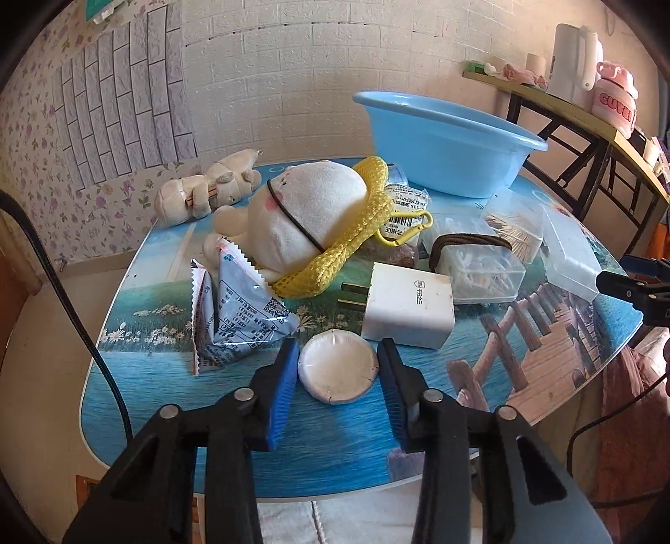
distance from the white round puck located at (x=338, y=365) to the spot at (x=176, y=377) (inches): 3.6
camera depth of the white round puck located at (x=338, y=365) (inches): 4.5
the spot at (x=225, y=314) depth (from camera) (inches): 4.5
range to the spot at (x=466, y=293) (inches): 5.2
the spot at (x=214, y=139) distance from viewpoint (inches): 26.3
the spot at (x=397, y=287) depth value (inches): 5.0
lens-to-spot at (x=333, y=223) distance (inches): 5.0
